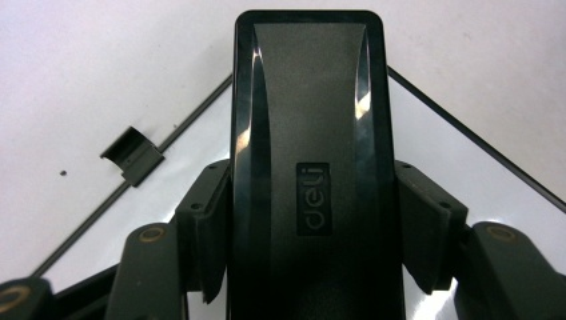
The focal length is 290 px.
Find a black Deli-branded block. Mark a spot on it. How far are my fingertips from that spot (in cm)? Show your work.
Where the fingertips would meet: pixel (307, 179), depth: about 11.4 cm
Black Deli-branded block: pixel (310, 166), depth: about 7.9 cm
Ahead = object depth - fingertip depth = 7.9 - 11.4 = -3.5 cm
Right of the fingertips: about -0.2 cm
Down from the fingertips: about -0.6 cm
Straight-line distance = sqrt(ahead^2 + right^2 + down^2) = sqrt((-3.5)^2 + (-0.2)^2 + (-0.6)^2) = 3.6 cm
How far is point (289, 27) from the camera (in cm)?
8.5
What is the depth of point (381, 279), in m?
0.074
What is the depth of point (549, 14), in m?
0.132
